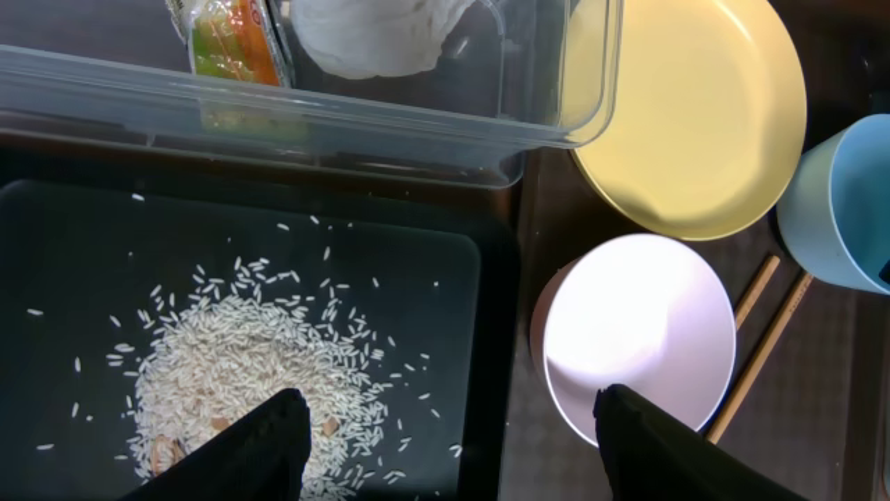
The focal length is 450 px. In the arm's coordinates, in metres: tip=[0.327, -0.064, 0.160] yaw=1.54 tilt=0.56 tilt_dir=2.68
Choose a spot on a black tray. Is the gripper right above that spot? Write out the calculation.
Black tray: pixel (75, 224)
Going straight down, the gripper lands at: (372, 324)
Gap right in the picture ≈ -0.148 m
Gap up in the picture ≈ 0.050 m
Picture right, in the arm's axes = (cos(yaw), sin(yaw)) = (cos(1.54), sin(1.54)) = (0.031, 1.000)
Picture up, in the arm's axes = (-sin(yaw), cos(yaw)) = (-1.000, 0.031)
Move = gap right × picture right + gap up × picture up = -0.148 × (0.031, 1.000) + 0.050 × (-1.000, 0.031) = (-0.055, -0.146) m
New position = tip + move = (0.327, -0.064) + (-0.055, -0.146) = (0.272, -0.210) m
Length of the move = √((-0.055)² + (-0.146)²) = 0.156 m
Lined up (within 0.02 m)? 0.156 ≥ 0.02, so no
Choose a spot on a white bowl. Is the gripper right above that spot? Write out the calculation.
White bowl: pixel (641, 322)
Going straight down, the gripper lands at: (372, 324)
Gap right in the picture ≈ 0.170 m
Gap up in the picture ≈ -0.001 m
Picture right, in the arm's axes = (cos(yaw), sin(yaw)) = (cos(1.54), sin(1.54)) = (0.031, 1.000)
Picture up, in the arm's axes = (-sin(yaw), cos(yaw)) = (-1.000, 0.031)
Move = gap right × picture right + gap up × picture up = 0.170 × (0.031, 1.000) + (-0.001) × (-1.000, 0.031) = (0.006, 0.170) m
New position = tip + move = (0.327, -0.064) + (0.006, 0.170) = (0.333, 0.106) m
Length of the move = √(0.006² + 0.170²) = 0.170 m
Lined up (within 0.02 m)? 0.170 ≥ 0.02, so no
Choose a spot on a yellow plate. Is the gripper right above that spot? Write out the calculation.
Yellow plate: pixel (690, 160)
Going straight down, the gripper lands at: (372, 324)
Gap right in the picture ≈ 0.211 m
Gap up in the picture ≈ 0.108 m
Picture right, in the arm's axes = (cos(yaw), sin(yaw)) = (cos(1.54), sin(1.54)) = (0.031, 1.000)
Picture up, in the arm's axes = (-sin(yaw), cos(yaw)) = (-1.000, 0.031)
Move = gap right × picture right + gap up × picture up = 0.211 × (0.031, 1.000) + 0.108 × (-1.000, 0.031) = (-0.101, 0.214) m
New position = tip + move = (0.327, -0.064) + (-0.101, 0.214) = (0.226, 0.150) m
Length of the move = √((-0.101)² + 0.214²) = 0.237 m
Lined up (within 0.02 m)? 0.237 ≥ 0.02, so no
